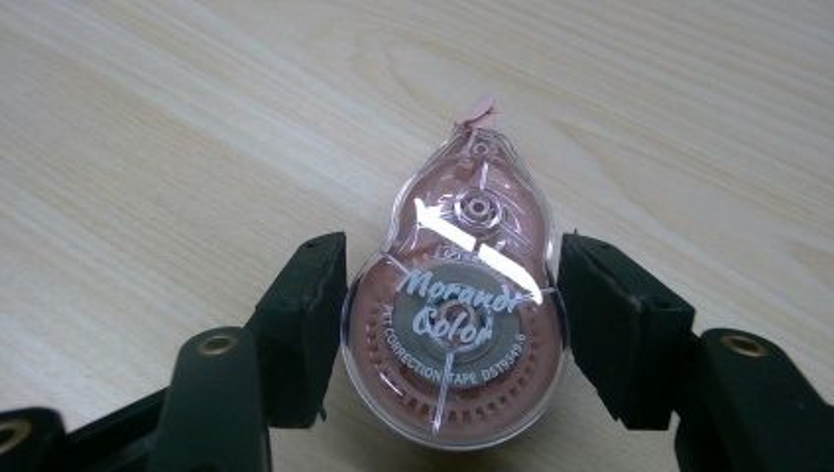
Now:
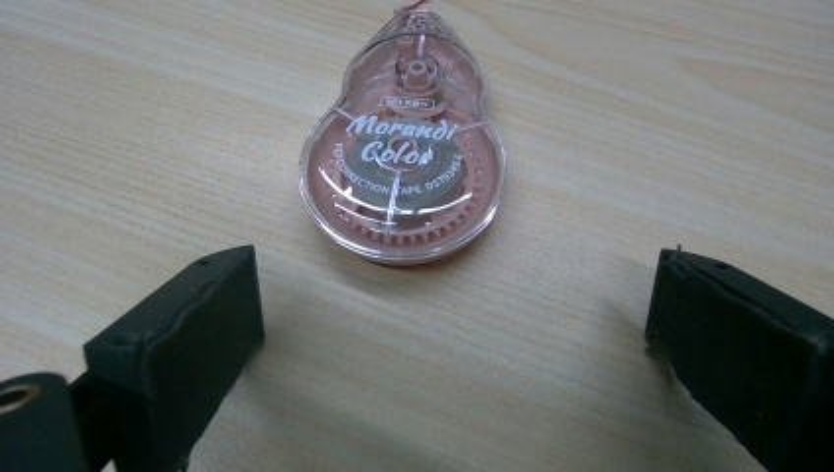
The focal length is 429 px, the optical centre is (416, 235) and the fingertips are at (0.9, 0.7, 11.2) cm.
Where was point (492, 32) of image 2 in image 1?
[606, 179]
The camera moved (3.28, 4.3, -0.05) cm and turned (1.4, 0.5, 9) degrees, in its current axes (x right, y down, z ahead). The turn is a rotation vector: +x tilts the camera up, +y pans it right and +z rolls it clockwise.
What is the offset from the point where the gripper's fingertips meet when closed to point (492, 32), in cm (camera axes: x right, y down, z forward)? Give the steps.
In image 1: (606, 179)
Lens distortion: small
Without the rotation = (606, 179) rotated by (-1.4, -0.5, -9) degrees = (591, 161)
Disparity in y = 161 - 32 = 129 px
Pixels from centre = 161 - 235 = -74 px
Depth = (focal length * move down - pixels from centre * move ahead) / disparity = (429 * 4.3 - (-74) * (-0.05)) / 129 = (1844.7 - 3.7) / 129 = 1841 / 129 = 14.3 cm
Right of the camera = (x - centre x) * depth / focal length = (492 - 416) * 14.3 / 429 = 2.5 cm
Down from the camera = (y - centre y) * depth / focal length = (32 - 235) * 14.3 / 429 = -6.8 cm
Offset = (right, down, depth) - fingertips = (2.5, -6.8, 14.3) - (0.9, 0.7, 11.2) = (1.6, -7.5, 3.1) cm
Would closing now pinch that exact spot? no
